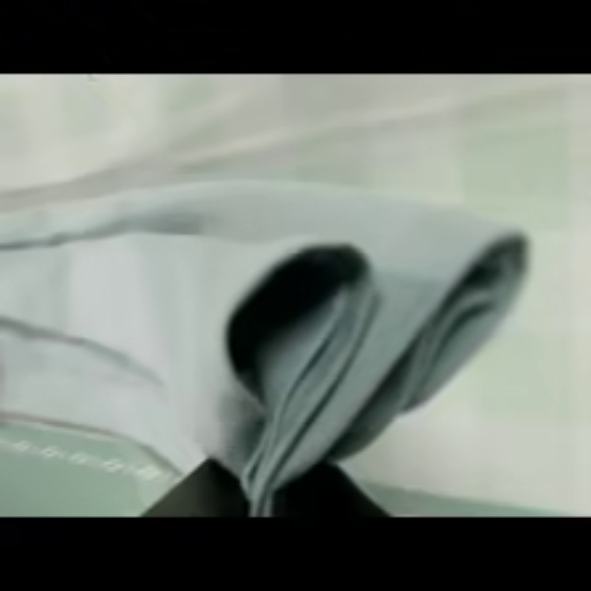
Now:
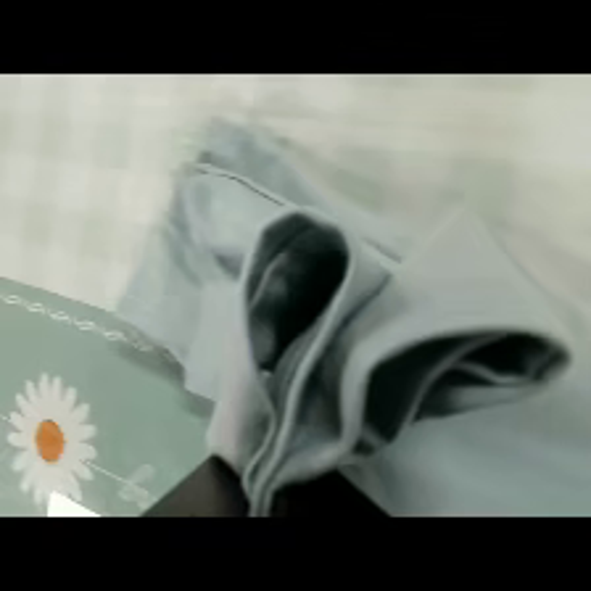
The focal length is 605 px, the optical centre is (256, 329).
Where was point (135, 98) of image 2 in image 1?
out of view
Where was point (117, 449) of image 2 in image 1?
out of view
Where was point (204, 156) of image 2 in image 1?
out of view
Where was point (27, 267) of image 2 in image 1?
out of view
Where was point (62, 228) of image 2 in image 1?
out of view
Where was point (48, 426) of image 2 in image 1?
out of view
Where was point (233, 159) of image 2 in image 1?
out of view
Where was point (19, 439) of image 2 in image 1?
out of view
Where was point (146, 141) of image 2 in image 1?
out of view
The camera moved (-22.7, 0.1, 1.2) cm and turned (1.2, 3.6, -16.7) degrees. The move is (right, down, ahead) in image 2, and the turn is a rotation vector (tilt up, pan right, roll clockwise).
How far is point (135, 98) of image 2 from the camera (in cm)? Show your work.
Match in image 1: out of view, so can't triangulate
Estimated depth ≈ 50.8 cm
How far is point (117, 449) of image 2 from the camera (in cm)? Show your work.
Match in image 1: out of view, so can't triangulate
Estimated depth ≈ 51.1 cm
